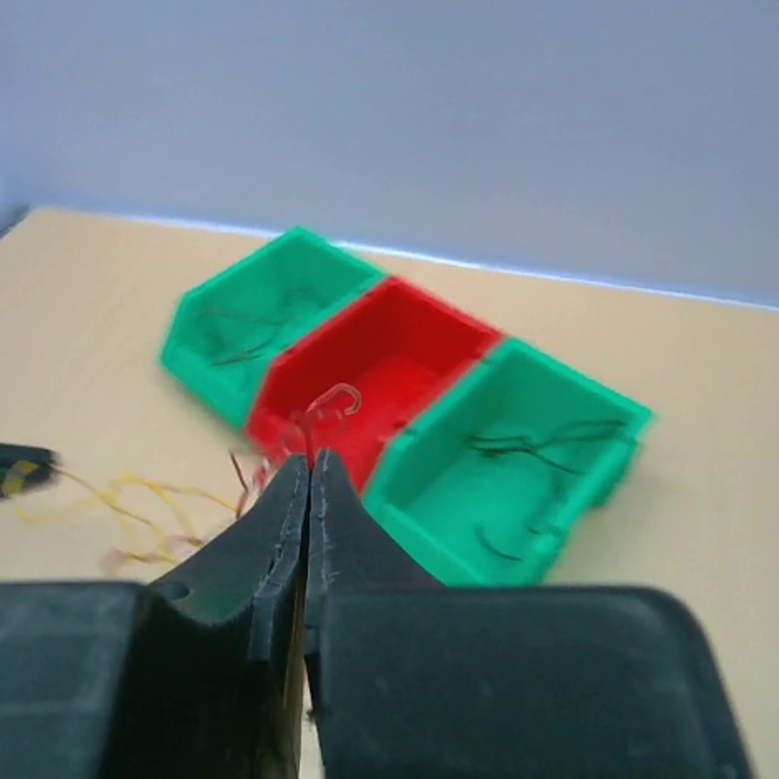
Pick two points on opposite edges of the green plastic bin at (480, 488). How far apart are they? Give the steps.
Real size ≈ 12.1 cm
Edge pixels: (433, 404), (576, 521)
Size in the image = √((576 - 433)² + (521 - 404)²) = 185 px
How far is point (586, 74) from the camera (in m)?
0.531
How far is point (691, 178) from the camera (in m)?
0.562
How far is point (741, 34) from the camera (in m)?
0.476
